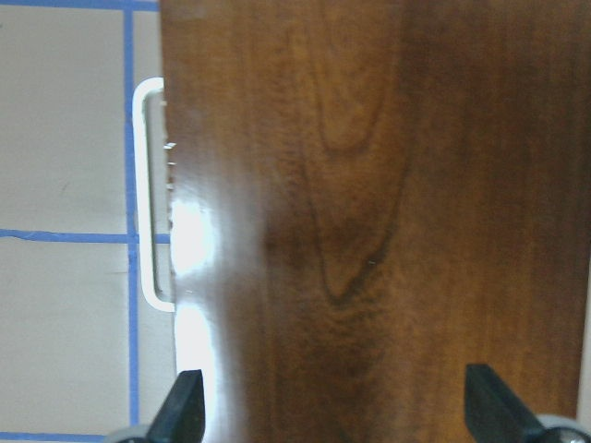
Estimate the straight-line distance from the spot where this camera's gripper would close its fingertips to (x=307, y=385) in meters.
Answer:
0.117

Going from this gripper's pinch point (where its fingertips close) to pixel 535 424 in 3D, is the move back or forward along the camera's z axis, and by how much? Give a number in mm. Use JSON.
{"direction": "back", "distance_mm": 50}

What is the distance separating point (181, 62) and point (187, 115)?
1.18 inches

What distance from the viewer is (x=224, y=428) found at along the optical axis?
0.883 feet

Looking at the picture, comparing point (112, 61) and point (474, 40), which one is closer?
point (474, 40)

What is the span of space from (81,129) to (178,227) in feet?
0.885

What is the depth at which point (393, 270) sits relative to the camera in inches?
10.23

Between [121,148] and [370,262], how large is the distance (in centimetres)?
31.9

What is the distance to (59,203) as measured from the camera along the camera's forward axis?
45.8 cm

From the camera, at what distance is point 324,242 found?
0.257 meters

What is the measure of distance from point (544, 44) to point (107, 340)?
488 mm

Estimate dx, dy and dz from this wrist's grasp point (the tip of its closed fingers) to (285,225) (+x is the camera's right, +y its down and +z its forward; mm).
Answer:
(-20, -56, 94)

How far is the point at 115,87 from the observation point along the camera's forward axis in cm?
44.4

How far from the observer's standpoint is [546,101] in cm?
24.9

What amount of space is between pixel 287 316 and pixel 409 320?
7.5 centimetres

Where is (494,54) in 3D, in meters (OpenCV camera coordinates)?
(0.112, -0.096, 0.245)

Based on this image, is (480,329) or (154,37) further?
(154,37)

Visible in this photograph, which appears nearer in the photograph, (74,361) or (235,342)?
(235,342)

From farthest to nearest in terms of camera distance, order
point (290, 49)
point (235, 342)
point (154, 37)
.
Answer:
point (154, 37) > point (235, 342) > point (290, 49)

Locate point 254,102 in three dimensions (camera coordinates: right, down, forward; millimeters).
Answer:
(-26, -68, 245)

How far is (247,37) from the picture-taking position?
240 mm

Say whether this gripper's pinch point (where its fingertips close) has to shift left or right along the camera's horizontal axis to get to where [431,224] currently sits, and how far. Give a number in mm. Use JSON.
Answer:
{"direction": "right", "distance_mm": 68}

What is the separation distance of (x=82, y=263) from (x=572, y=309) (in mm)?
455

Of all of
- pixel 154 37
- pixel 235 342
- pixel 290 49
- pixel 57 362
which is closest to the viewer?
pixel 290 49

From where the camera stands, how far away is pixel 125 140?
45.2 centimetres

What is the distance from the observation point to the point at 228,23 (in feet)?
0.786

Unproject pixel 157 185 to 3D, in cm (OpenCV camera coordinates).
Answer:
(-15.2, -3.7, 45.8)
